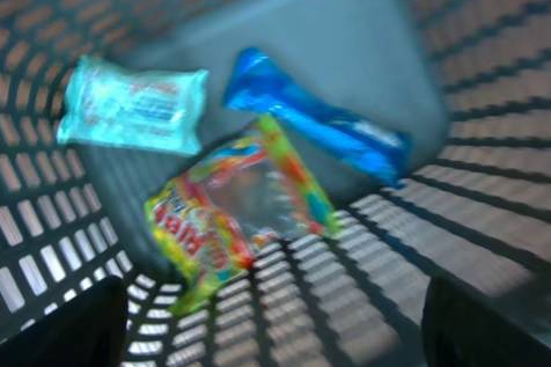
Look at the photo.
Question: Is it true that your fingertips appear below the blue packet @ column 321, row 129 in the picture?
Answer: Yes

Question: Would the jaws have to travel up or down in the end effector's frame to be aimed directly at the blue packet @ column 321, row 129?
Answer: Down

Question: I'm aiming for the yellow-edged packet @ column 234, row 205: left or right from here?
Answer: Left

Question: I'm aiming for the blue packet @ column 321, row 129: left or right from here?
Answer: Right

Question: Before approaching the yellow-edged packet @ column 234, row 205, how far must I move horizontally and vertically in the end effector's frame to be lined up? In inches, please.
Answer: Left: 1.3 inches and down: 4.6 inches

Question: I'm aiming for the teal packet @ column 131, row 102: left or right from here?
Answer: Left

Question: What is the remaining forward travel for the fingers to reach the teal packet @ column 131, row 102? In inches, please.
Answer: About 10.4 inches

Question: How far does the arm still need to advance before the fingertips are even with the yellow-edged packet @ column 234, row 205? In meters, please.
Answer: About 0.227 meters

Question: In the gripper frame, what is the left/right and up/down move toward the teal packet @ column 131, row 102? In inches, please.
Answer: Left: 5.0 inches and down: 1.1 inches

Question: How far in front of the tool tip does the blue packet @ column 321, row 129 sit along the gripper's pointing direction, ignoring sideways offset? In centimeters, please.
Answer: About 26.7 centimeters

